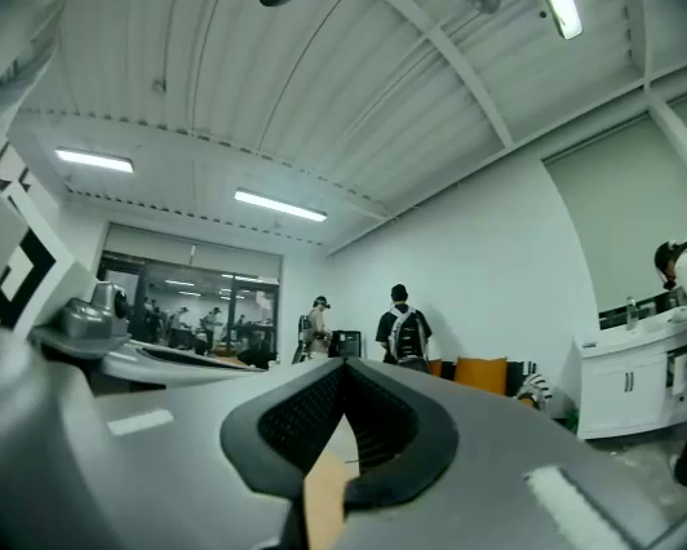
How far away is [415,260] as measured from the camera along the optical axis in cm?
233.8

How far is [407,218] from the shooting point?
2.485 metres

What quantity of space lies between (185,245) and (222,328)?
62.91 inches

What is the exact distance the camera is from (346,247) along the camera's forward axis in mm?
3614

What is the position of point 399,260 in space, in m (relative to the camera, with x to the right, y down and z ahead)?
(0.759, -0.196, 2.546)

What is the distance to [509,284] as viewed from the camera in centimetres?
141.9

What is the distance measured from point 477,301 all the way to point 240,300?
3574 millimetres

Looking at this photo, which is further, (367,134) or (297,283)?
(297,283)

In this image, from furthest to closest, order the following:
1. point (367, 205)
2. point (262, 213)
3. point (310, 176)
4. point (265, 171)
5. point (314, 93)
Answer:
point (262, 213)
point (367, 205)
point (310, 176)
point (265, 171)
point (314, 93)

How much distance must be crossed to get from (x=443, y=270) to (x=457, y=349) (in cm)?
85.0

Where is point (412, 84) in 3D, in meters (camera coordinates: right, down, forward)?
(0.518, -1.415, 1.011)

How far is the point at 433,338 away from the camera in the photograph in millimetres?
2011

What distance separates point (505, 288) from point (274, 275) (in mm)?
3637

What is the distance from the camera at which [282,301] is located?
138.01 inches

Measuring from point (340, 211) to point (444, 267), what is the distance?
1.685 m

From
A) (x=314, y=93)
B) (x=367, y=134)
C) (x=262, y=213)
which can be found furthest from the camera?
(x=262, y=213)

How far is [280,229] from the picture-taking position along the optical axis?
11.098 feet

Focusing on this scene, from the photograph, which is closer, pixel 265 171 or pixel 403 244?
pixel 265 171

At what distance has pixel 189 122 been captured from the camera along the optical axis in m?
1.182

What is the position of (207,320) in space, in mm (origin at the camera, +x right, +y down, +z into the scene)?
(-2325, 818, 2917)

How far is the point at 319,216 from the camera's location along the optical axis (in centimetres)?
233.3

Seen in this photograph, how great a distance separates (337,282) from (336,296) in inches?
10.84

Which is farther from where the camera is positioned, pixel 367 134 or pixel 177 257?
pixel 177 257
